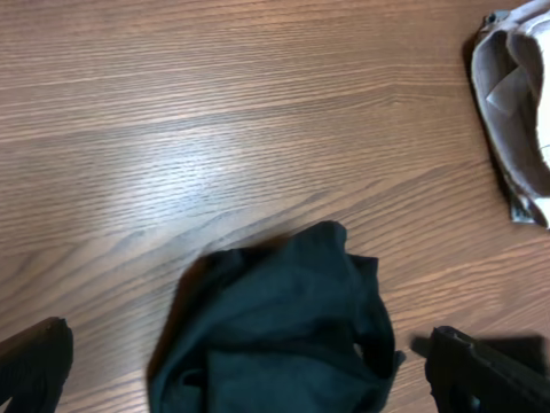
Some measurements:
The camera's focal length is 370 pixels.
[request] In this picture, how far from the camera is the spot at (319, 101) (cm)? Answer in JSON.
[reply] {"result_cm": 39.3}
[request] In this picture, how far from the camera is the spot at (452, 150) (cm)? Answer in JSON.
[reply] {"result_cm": 46.2}
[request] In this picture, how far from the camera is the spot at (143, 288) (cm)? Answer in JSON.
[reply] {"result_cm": 31.8}
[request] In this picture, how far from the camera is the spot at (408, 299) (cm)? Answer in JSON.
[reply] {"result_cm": 42.9}
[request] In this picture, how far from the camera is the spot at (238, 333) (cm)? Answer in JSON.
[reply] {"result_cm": 30.0}
